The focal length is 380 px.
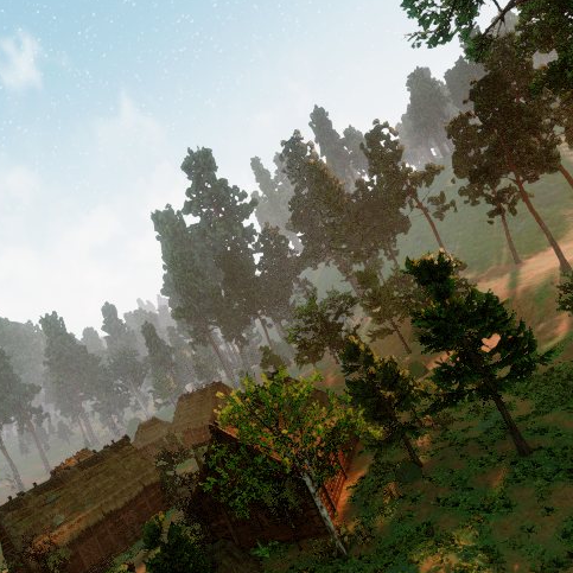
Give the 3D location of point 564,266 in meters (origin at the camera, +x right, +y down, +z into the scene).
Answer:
(31.65, -1.99, 45.40)

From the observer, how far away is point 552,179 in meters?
79.0

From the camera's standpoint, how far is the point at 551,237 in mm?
45539

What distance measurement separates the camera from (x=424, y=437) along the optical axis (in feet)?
91.0

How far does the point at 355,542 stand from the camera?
18.9 metres

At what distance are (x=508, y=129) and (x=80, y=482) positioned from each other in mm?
59941

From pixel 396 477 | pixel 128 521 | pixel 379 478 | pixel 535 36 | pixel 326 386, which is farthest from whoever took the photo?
pixel 326 386

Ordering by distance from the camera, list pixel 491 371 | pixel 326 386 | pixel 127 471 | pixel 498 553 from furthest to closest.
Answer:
1. pixel 326 386
2. pixel 127 471
3. pixel 491 371
4. pixel 498 553

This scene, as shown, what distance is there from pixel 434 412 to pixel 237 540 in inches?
564

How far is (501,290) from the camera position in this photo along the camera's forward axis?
51392mm

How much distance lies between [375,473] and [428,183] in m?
53.1

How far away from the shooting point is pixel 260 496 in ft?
71.2

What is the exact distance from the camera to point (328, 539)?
18.5m

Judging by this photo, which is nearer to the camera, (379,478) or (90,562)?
(379,478)

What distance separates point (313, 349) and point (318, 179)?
37518mm

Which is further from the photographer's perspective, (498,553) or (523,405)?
(523,405)

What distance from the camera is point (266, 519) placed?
71.6 feet

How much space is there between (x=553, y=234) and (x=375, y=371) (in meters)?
57.7

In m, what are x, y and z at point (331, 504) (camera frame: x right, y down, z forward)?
(2.71, 13.38, 22.21)

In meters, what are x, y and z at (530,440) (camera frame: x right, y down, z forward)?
(12.79, 8.22, 19.96)

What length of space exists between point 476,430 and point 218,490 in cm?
1738

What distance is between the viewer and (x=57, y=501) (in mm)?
30948

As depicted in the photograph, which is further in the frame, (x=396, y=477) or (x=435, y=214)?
(x=435, y=214)
